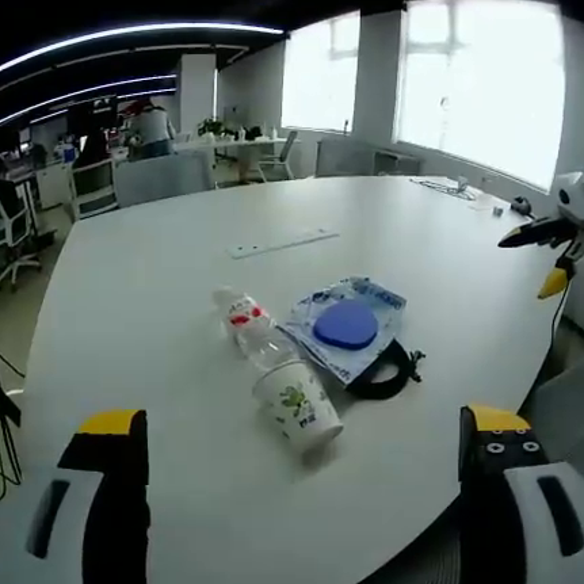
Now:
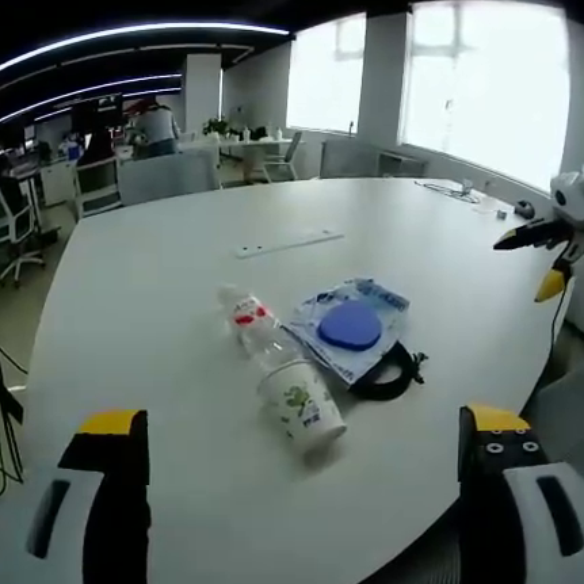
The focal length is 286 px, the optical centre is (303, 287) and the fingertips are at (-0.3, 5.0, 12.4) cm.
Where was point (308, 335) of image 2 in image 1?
[304, 334]
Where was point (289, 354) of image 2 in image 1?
[284, 354]
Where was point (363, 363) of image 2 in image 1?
[360, 362]
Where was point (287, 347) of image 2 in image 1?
[283, 347]
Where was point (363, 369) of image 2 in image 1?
[360, 368]
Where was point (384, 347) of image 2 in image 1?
[380, 346]
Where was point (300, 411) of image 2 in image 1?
[296, 411]
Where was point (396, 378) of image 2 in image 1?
[393, 377]
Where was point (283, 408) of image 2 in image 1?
[279, 408]
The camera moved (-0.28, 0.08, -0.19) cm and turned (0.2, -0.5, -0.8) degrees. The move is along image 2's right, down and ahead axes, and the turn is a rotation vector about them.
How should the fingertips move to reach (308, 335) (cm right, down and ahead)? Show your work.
In image 1: (304, 334)
Lens distortion: small
Corrected for the turn = (304, 334) rotated by (-0.2, 0.5, 0.8) degrees = (306, 335)
Disparity in x = 306 - 308 = -2 px, too small to triangulate
Estimated depth ~ 34.0 cm
Right of the camera = (x - centre x) * depth / focal length = (308 - 303) * 34.0 / 286 = 0.6 cm
Down from the camera = (y - centre y) * depth / focal length = (335 - 287) * 34.0 / 286 = 5.7 cm
Offset = (right, down, depth) - fingertips = (0.6, 5.7, 34.0) - (-0.3, 5.0, 12.4) = (0.9, 0.7, 21.6) cm
Between the fingers? no
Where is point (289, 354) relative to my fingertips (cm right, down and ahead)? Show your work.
In image 1: (284, 354)
Lens distortion: small
Corrected for the turn = (284, 354) rotated by (-0.2, 0.5, 0.8) degrees = (286, 355)
Disparity in x = 286 - 289 = -3 px, too small to triangulate
Estimated depth ~ 33.7 cm
Right of the camera = (x - centre x) * depth / focal length = (289 - 303) * 33.7 / 286 = -1.6 cm
Down from the camera = (y - centre y) * depth / focal length = (354 - 287) * 33.7 / 286 = 7.9 cm
Offset = (right, down, depth) - fingertips = (-1.6, 7.9, 33.7) - (-0.3, 5.0, 12.4) = (-1.3, 2.9, 21.3) cm
Between the fingers? no
